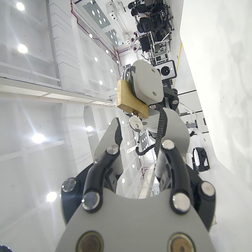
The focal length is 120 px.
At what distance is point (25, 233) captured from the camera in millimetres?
2502

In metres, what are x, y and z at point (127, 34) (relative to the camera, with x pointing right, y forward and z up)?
(0.109, 5.234, 4.153)

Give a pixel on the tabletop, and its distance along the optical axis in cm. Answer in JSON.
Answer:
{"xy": [243, 74], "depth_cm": 19.5}

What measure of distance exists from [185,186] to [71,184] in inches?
2.59

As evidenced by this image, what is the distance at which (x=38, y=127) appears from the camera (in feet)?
9.957

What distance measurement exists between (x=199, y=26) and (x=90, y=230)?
47.3cm

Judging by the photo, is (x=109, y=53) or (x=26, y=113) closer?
(x=26, y=113)

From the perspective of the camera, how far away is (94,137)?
465.6cm

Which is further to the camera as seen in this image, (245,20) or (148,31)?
(148,31)

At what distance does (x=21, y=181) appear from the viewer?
8.588 ft

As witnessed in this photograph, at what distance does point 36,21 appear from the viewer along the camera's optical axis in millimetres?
2947

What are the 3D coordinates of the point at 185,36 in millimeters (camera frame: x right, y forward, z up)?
(250, 463, 375)

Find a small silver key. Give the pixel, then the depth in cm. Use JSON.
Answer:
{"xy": [135, 122], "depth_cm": 13.0}

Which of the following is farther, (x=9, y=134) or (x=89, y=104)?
(x=89, y=104)

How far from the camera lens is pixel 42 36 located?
3.112 metres

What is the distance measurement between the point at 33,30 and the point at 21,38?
1.631 ft

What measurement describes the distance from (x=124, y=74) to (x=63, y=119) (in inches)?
152.72

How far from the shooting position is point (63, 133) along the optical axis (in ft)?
11.970

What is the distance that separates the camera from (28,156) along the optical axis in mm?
2804
